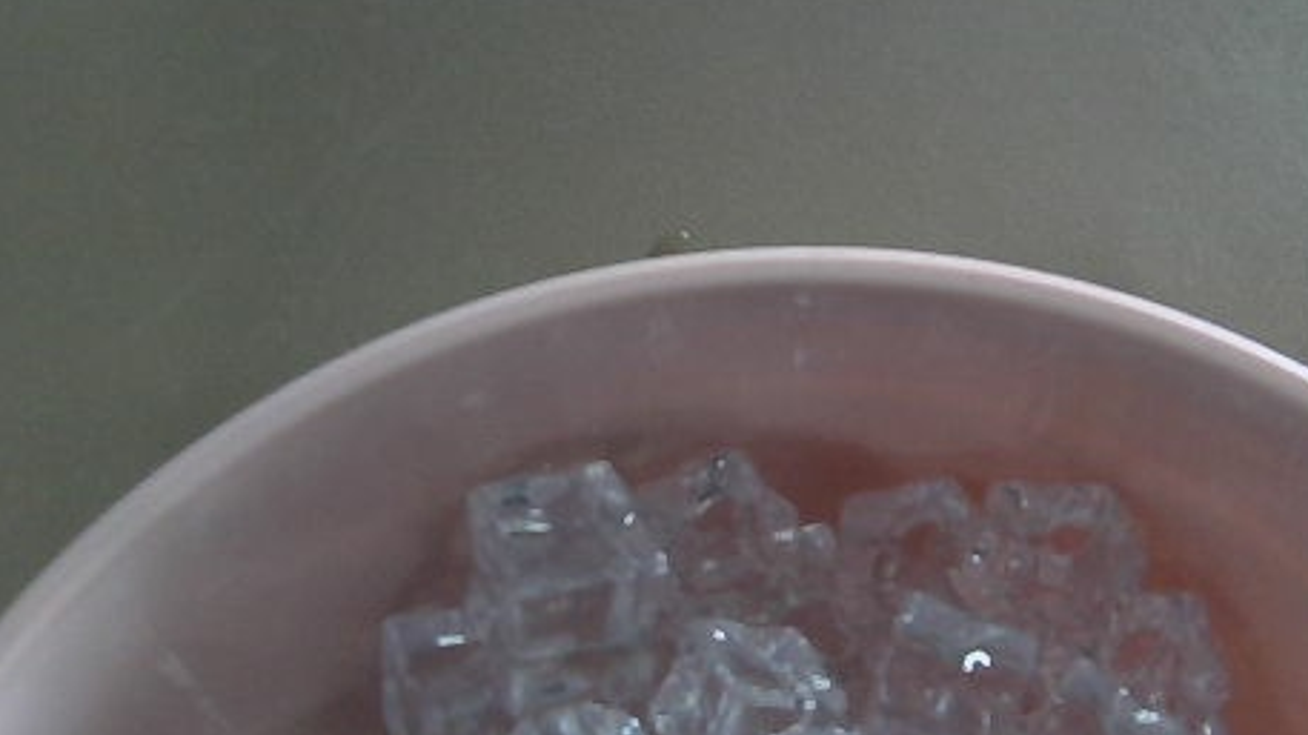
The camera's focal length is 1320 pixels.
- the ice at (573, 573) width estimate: 24 millimetres
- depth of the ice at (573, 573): 180 millimetres
